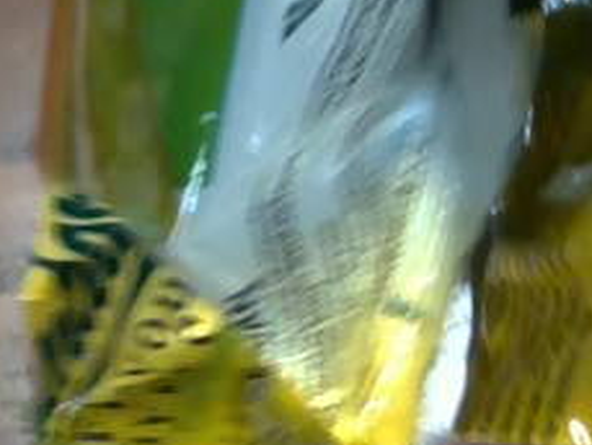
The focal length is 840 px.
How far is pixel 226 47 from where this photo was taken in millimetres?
62

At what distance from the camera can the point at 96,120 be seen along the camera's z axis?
0.223ft

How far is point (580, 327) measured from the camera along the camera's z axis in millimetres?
80

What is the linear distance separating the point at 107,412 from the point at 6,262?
0.143ft

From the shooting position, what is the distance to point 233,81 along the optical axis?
0.209ft

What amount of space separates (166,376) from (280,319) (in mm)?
13

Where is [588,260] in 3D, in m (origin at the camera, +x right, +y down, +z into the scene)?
(0.025, 0.003, 0.077)

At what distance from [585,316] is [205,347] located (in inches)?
1.37

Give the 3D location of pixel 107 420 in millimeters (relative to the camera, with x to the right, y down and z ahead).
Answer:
(-19, 20, 83)

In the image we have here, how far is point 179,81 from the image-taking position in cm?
6.4

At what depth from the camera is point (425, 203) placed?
79 millimetres

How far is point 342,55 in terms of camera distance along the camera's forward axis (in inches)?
2.59

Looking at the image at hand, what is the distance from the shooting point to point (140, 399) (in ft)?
0.268

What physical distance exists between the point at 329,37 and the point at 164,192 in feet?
0.060

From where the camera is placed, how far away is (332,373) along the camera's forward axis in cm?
8.4

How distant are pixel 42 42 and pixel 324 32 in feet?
0.160

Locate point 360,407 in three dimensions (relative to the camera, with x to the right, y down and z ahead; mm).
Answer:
(6, 19, 87)

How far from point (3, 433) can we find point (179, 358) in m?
0.072
